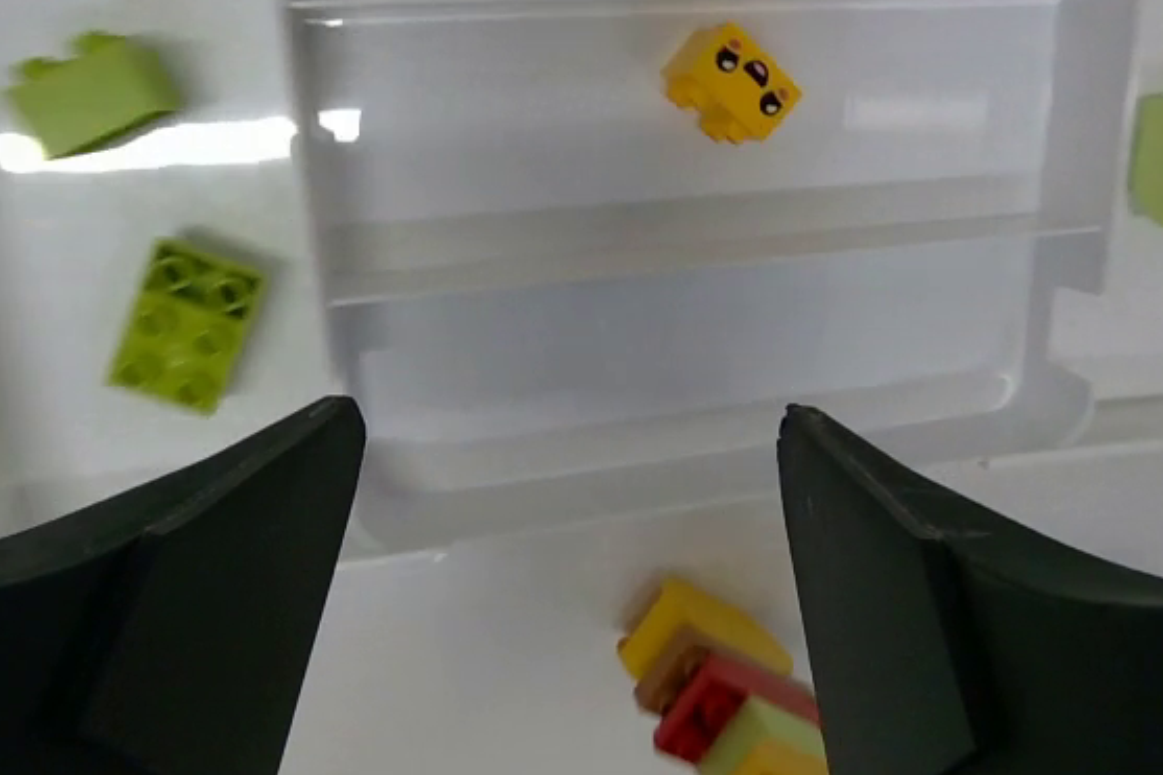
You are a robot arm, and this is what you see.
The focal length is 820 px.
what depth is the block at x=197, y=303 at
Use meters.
0.239 m.
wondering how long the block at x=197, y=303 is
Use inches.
1.8 in.
